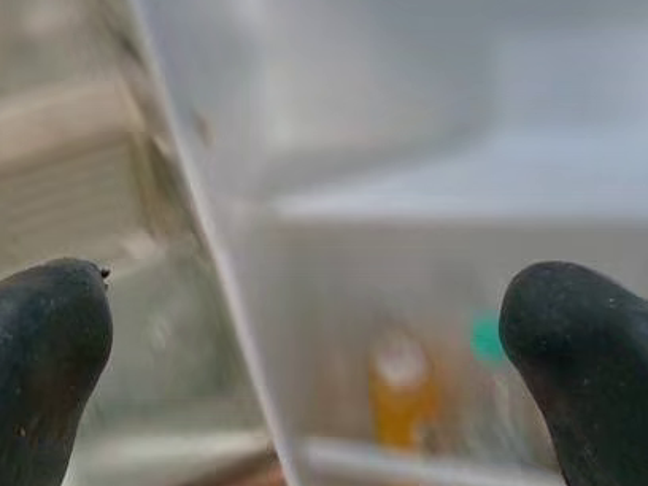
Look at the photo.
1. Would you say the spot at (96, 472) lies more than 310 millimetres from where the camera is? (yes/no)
yes
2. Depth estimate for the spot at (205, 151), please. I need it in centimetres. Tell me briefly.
The camera is separated from the spot at (205, 151) by 34.7 centimetres.
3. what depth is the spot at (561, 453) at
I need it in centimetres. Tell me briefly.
In this image, the depth of the spot at (561, 453) is roughly 9.7 centimetres.
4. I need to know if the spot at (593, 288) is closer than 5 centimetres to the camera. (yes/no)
no
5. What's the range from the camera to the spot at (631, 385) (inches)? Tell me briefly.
Seen from the camera, the spot at (631, 385) lies at a depth of 3.0 inches.
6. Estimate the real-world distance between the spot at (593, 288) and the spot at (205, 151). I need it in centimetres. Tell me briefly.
The 3D distance between the spot at (593, 288) and the spot at (205, 151) comes to 28.1 centimetres.
